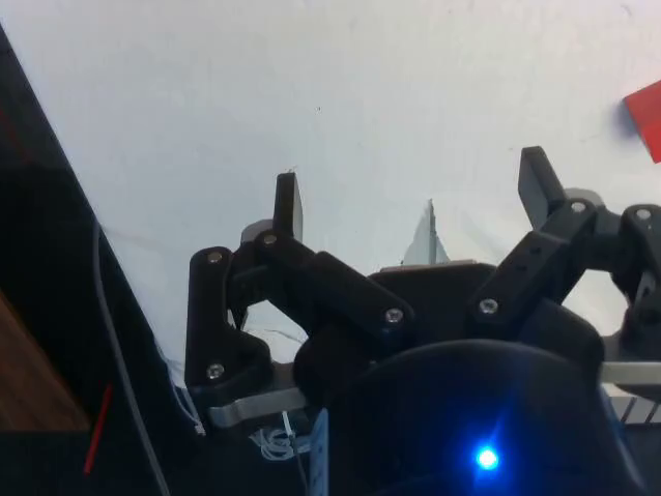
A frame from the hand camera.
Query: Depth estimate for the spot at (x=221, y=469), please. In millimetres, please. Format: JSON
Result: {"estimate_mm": 1071}
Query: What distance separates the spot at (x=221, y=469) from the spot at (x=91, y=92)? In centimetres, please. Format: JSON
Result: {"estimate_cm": 70.5}
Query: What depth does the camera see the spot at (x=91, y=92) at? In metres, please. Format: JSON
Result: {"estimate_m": 0.599}
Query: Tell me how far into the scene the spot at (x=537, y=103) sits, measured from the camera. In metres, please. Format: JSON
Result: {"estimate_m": 0.596}
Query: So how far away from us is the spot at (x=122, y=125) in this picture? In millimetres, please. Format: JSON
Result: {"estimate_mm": 624}
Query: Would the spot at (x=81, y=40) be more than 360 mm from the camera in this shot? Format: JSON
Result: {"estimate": true}
